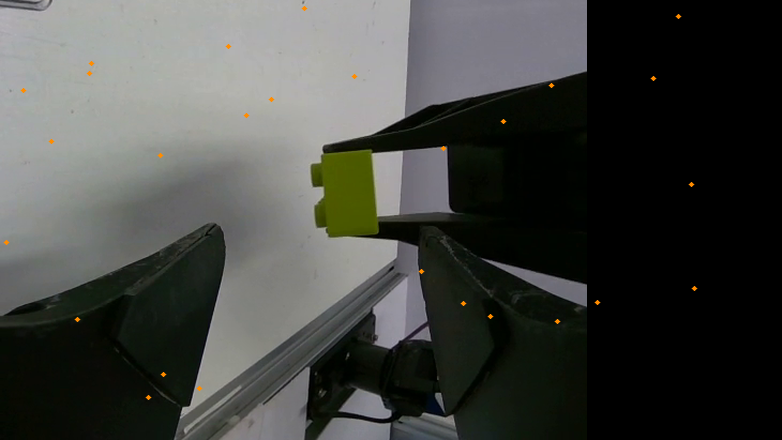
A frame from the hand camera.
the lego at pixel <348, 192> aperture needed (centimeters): 2.0
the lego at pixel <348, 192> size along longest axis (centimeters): 3.2
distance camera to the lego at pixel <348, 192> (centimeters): 16.0
